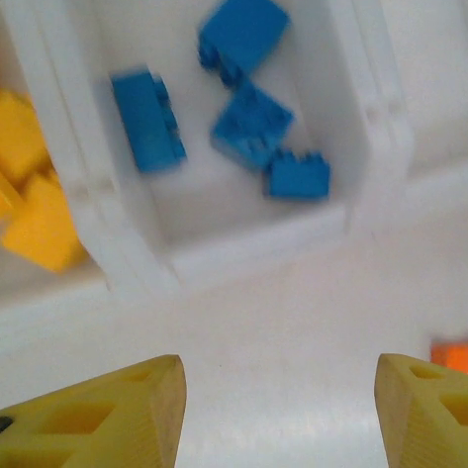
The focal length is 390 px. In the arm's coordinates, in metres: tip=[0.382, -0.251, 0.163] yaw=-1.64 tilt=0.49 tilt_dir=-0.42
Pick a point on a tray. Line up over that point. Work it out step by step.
Tray: at (377, 131)
Spot straight below the gripper: (237, 290)
Offset right in the image: about 0.053 m
Offset up in the image: about 0.076 m
Image right, in the arm's axes = (cos(yaw), sin(yaw)) = (cos(-1.64), sin(-1.64)) = (-0.069, -0.998)
Image up, in the arm's axes = (-sin(yaw), cos(yaw)) = (0.998, -0.069)
Move = offset right * image right + offset up * image up = 0.053 * (-0.069, -0.998) + 0.076 * (0.998, -0.069) = (0.072, -0.058) m
New position = tip + move = (0.382, -0.251) + (0.072, -0.058) = (0.454, -0.309) m
Distance to move = sqrt(0.072^2 + (-0.058)^2) = 0.092 m
Lined up before the move (within 0.02 m)? 0.092 >= 0.02, so no
